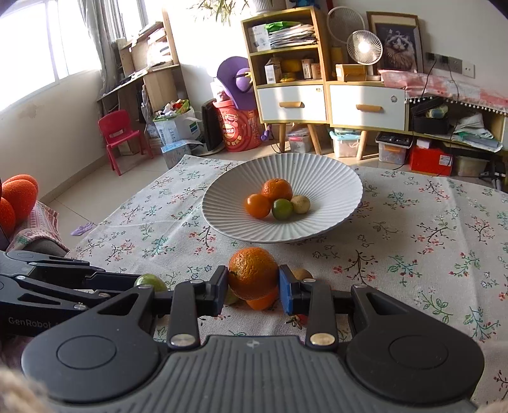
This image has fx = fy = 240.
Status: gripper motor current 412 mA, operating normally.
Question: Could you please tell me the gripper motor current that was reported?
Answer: The reported gripper motor current is 412 mA.

Question: How wide do my fingers need to spread to hold the smooth orange round fruit at [257, 205] (cm)? Number only.
Answer: 3.4

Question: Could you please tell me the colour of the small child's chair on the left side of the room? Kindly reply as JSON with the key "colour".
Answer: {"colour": "red"}

Question: How far away from the viewer does the smooth orange round fruit at [257, 205] sit (cm)? Number only.
Answer: 29.8

Question: please estimate depth for the dimpled orange mandarin at [253, 273]
(in cm) Number only.
Answer: 13.6

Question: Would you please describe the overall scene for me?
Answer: A black gripper reaches over a table covered with a floral cloth, with fruit between its jaws and more fruit on a pale ribbed plate. Behind the table is a bright room with shelves, cabinets, storage containers and a small chair. Daylight comes in through a window on the left.

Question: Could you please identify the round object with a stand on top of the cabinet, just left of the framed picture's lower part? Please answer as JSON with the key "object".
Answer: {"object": "fan"}

